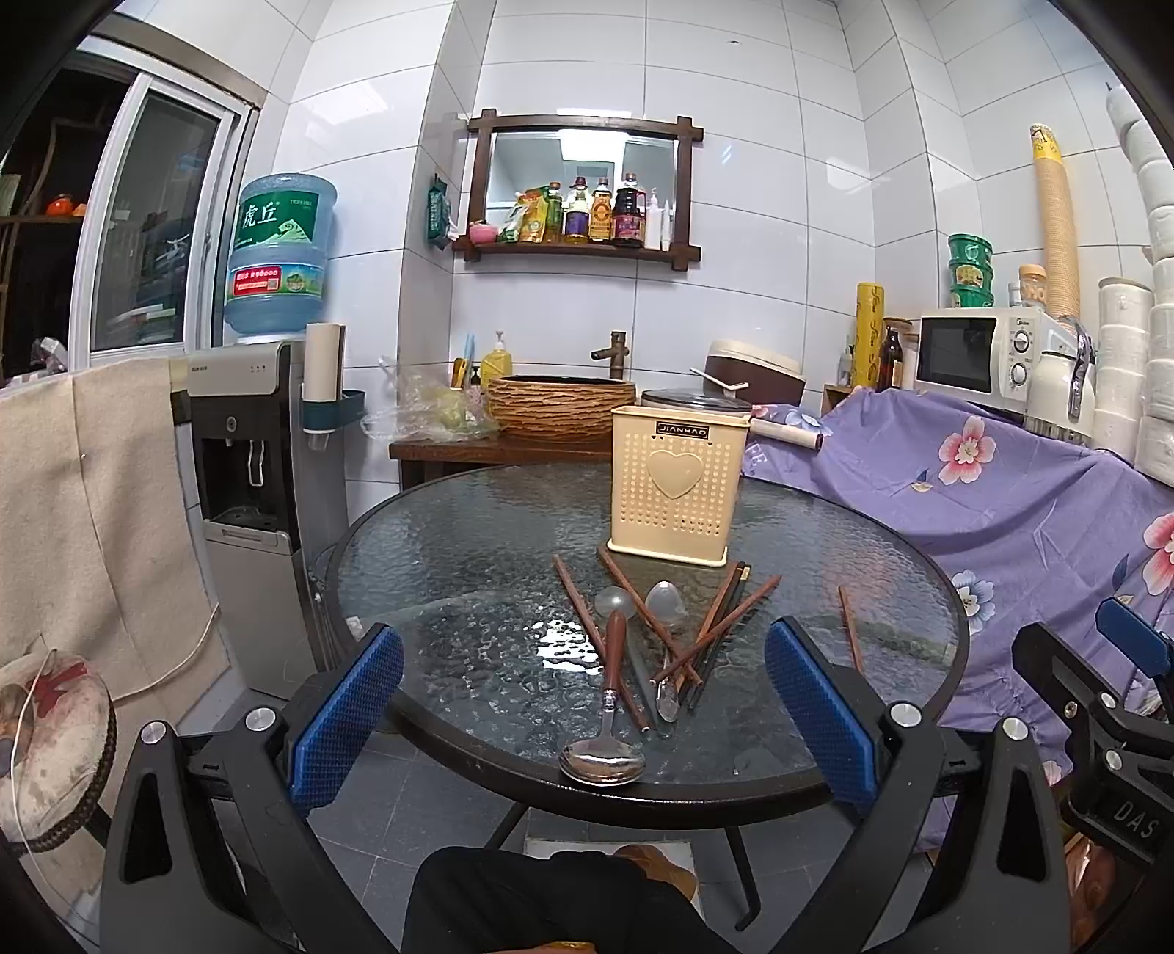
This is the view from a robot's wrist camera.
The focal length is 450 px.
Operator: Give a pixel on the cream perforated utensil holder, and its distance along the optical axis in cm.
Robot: (677, 489), 46.1 cm
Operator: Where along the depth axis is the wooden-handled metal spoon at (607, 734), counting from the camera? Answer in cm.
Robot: 24.3 cm
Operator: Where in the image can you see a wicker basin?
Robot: (558, 404)
